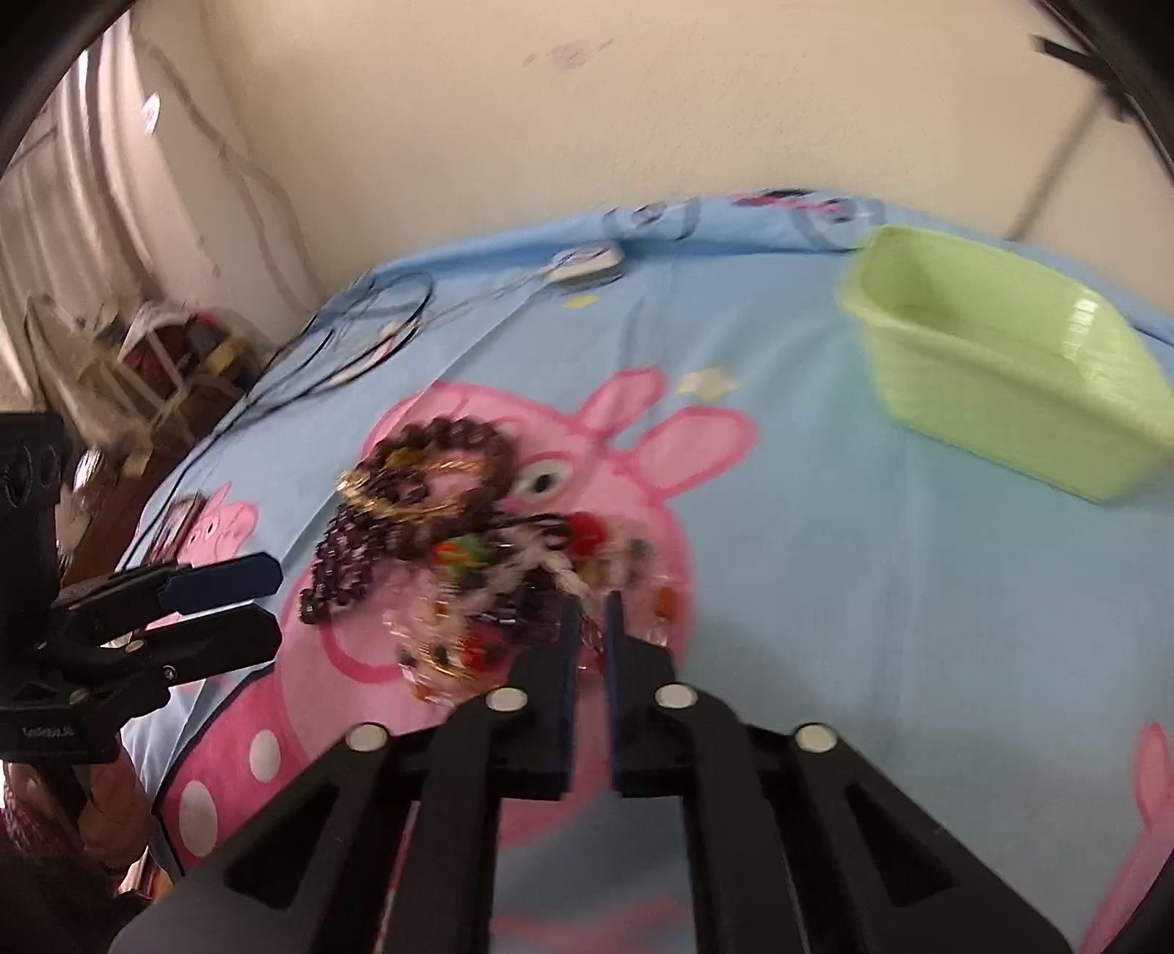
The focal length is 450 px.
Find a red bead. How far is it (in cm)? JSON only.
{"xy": [588, 531], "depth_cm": 14.6}
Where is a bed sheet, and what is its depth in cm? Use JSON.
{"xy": [894, 588], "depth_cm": 11.5}
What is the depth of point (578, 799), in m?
0.101
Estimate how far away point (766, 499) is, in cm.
15.2
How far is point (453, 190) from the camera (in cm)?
40.6
